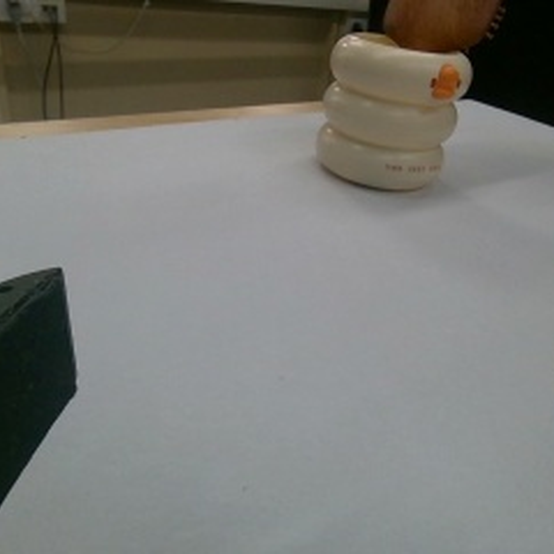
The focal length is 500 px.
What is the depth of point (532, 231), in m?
0.357
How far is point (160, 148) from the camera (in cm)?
41.1
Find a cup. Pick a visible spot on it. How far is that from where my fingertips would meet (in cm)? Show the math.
Where the fingertips would meet: at (310, 286), depth ≈ 11.2 cm
Cup: at (393, 111), depth ≈ 35.2 cm
Forward = object depth − fingertip depth = 35.2 − 11.2 = 24.0 cm
Right of the fingertips ≈ 8.0 cm
Down from the fingertips ≈ -11.9 cm
Total distance = √(forward² + right² + down²) = √(24.0² + 8.0² + (-11.9)²) = 28.0 cm
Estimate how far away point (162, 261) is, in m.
0.269
